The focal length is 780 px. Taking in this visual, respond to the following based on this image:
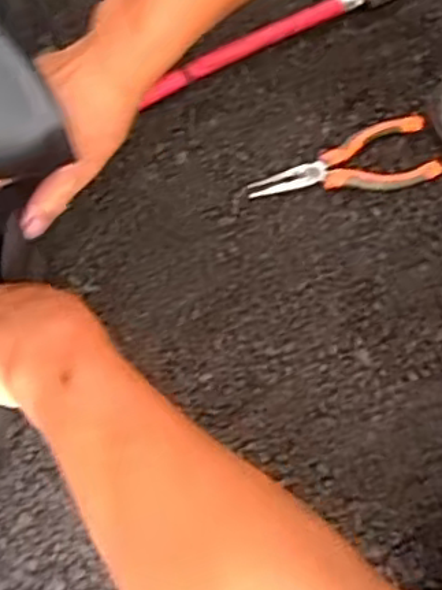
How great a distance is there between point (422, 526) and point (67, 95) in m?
0.39

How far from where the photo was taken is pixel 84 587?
57.7 cm

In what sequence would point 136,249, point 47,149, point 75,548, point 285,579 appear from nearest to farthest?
point 285,579
point 47,149
point 75,548
point 136,249

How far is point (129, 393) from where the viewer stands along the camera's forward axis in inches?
14.10

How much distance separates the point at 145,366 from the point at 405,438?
204 mm

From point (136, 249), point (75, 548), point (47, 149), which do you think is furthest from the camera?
point (136, 249)

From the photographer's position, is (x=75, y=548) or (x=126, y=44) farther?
(x=75, y=548)

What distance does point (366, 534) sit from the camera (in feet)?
1.91

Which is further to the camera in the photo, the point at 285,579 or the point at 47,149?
the point at 47,149

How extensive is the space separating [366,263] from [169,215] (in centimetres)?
16.6

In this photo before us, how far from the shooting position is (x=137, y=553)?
0.914 ft

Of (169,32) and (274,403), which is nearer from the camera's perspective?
(169,32)

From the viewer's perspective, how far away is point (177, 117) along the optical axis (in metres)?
0.67

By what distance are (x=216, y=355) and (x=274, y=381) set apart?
49 millimetres

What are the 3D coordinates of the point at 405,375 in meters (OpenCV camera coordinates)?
(0.141, 0.061, 0.613)

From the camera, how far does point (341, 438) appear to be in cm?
60.1

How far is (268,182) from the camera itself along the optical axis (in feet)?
2.12

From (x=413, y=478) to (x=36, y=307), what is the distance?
12.58 inches

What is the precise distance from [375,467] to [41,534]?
251 millimetres

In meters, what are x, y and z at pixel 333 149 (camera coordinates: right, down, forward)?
(0.094, -0.122, 0.649)

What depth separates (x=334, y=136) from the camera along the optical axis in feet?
2.19

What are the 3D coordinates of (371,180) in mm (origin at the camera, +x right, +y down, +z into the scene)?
(124, -96, 646)

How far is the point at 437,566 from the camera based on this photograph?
577mm
